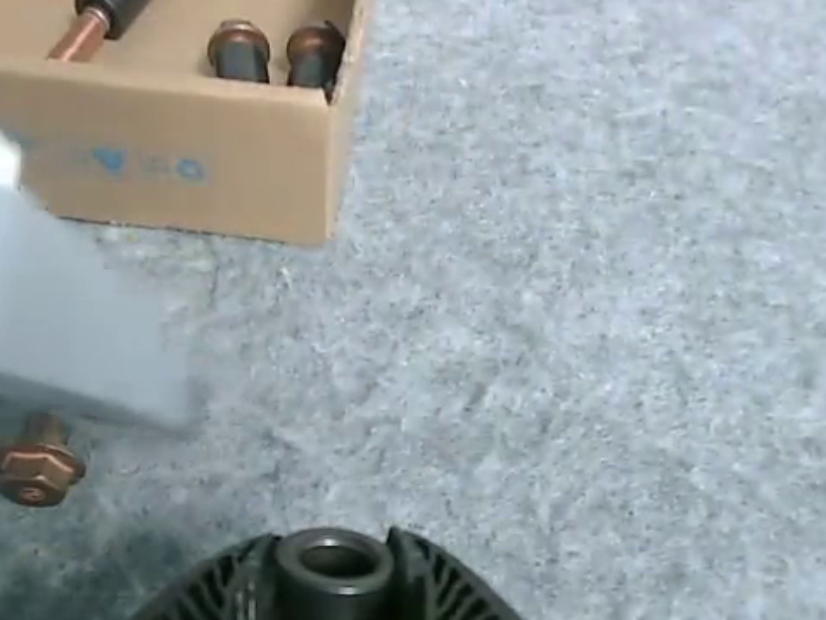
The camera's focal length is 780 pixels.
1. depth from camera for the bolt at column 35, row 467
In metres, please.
About 0.18 metres.
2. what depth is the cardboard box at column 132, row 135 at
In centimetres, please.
About 21 centimetres.
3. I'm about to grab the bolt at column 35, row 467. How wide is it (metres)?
About 0.02 metres.
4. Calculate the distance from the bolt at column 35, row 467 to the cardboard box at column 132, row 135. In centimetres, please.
About 9 centimetres.
